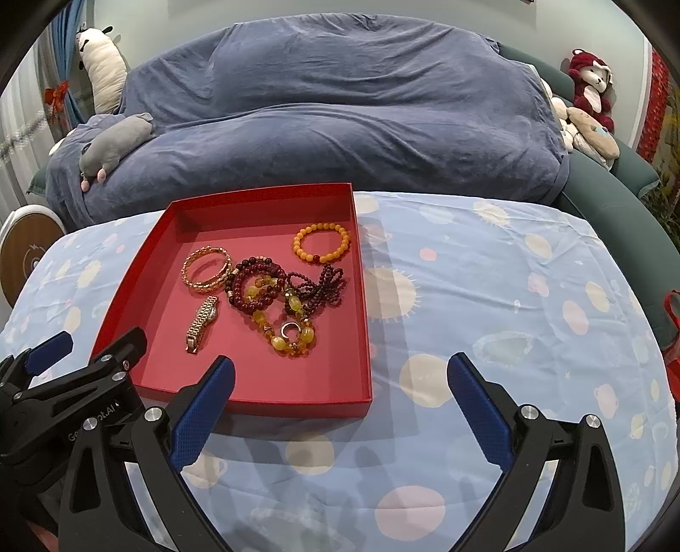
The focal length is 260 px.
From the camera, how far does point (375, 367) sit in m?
0.20

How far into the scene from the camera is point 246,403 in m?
0.14

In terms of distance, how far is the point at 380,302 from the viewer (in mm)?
241

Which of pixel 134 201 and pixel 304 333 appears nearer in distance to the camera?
pixel 304 333

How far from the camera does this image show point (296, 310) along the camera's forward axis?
228 mm

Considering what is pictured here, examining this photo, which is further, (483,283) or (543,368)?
(483,283)

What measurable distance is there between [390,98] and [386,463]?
113.5 cm

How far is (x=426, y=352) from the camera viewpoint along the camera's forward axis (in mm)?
207

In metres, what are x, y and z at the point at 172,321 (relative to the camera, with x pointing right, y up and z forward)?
(-0.173, -0.037, 0.229)

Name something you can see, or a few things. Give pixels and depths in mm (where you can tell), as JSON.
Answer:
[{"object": "red tray", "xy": [361, 339]}, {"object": "yellow bead string", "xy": [293, 335]}, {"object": "orange bead bracelet", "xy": [321, 243]}, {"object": "gold watch", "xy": [202, 323], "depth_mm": 218}]

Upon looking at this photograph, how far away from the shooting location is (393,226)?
31.2cm

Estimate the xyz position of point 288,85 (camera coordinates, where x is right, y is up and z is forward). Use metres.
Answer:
(-0.219, 0.831, 0.843)

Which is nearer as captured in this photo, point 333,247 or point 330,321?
point 330,321

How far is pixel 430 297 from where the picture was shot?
243 mm

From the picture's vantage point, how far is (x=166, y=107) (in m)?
0.90

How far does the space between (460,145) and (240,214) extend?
28.43 inches

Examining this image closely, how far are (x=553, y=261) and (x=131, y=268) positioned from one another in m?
0.52

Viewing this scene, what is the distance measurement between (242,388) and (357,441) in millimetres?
99
